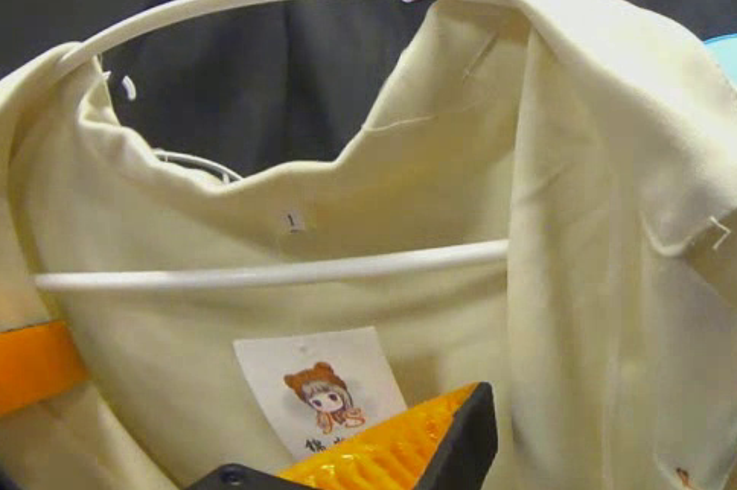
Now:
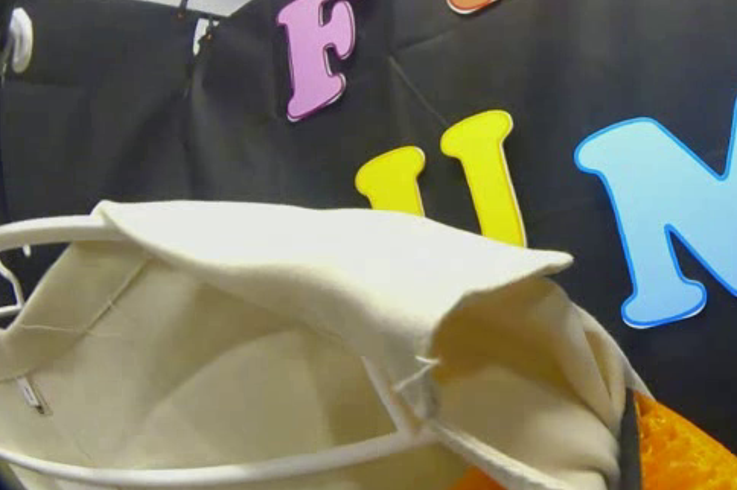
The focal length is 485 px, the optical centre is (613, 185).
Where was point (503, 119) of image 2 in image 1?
hidden
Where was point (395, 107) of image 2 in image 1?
out of view
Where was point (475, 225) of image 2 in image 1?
hidden
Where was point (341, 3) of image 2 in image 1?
out of view
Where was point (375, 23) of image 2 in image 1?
out of view
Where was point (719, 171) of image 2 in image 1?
out of view
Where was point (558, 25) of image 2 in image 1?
out of view
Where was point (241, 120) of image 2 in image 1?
[346, 4]
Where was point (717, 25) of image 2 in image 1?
out of view
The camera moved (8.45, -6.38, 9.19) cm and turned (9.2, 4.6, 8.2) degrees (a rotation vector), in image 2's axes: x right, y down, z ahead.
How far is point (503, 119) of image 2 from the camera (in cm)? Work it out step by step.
Same point in image 1: hidden, so can't triangulate
Depth by eye ≈ 69.5 cm
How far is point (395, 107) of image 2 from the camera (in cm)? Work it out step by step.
Same point in image 1: out of view, so can't triangulate
Depth by eye ≈ 74.4 cm
